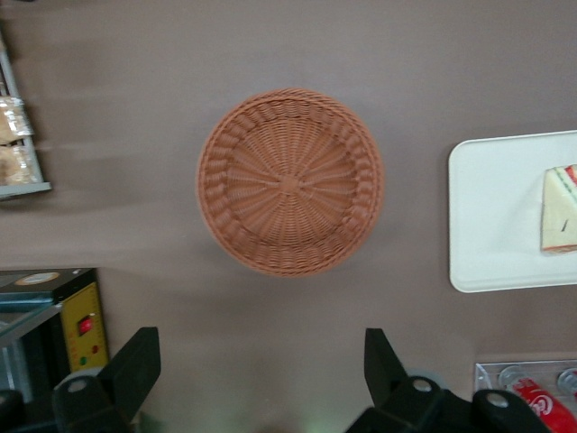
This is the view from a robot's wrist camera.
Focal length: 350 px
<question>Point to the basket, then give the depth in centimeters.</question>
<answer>column 290, row 180, 58.2 cm</answer>
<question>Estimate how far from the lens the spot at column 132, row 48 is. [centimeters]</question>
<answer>Maybe 56.5 cm.</answer>
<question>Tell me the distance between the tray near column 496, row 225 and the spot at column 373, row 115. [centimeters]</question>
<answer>Looks like 28.6 cm.</answer>
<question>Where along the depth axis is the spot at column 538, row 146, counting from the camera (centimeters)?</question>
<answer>Its depth is about 57.4 cm.</answer>
